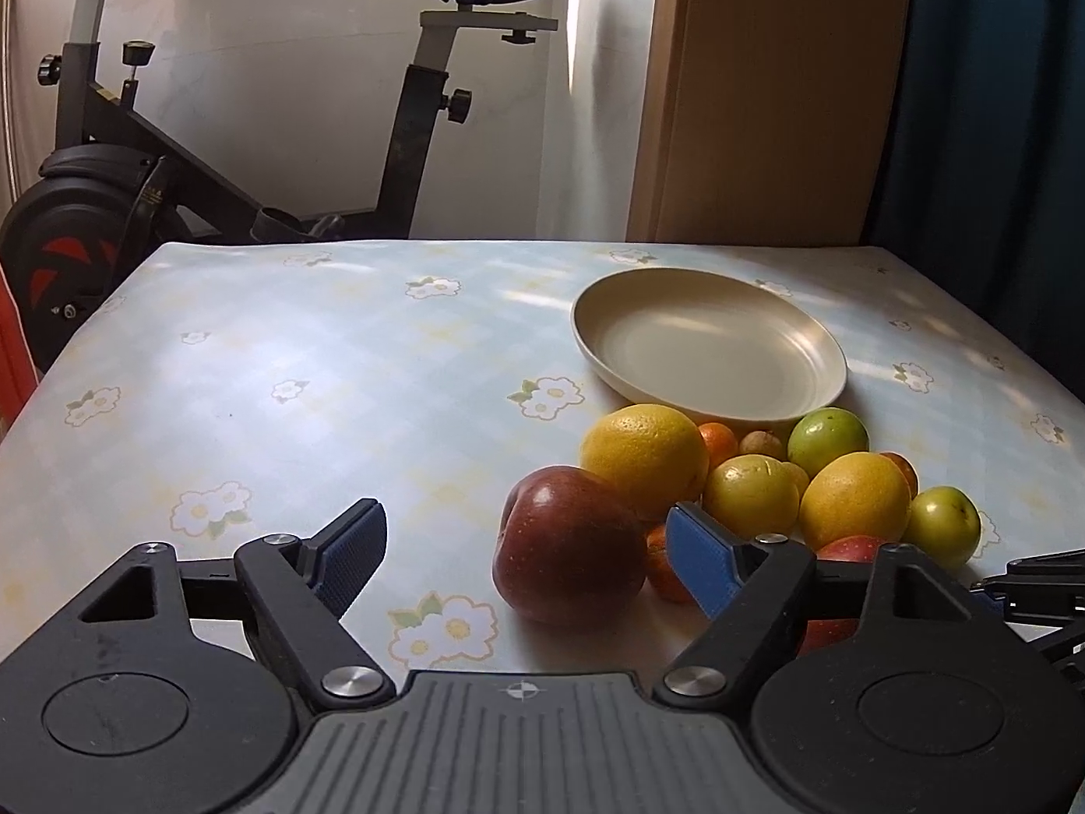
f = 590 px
[request] Distance of the beige plate from the lens?
(a) 9.9 cm
(b) 41.3 cm
(c) 84.5 cm
(d) 20.2 cm
[reply] b
[request] Find the true width of the dark red apple near x=571, y=550.
(a) 2.8 cm
(b) 5.9 cm
(c) 12.3 cm
(d) 25.7 cm
[reply] b
[request] I need to know which of the dark red apple near x=571, y=550 and the exercise bike is farther from the camera.
(a) the dark red apple
(b) the exercise bike
[reply] b
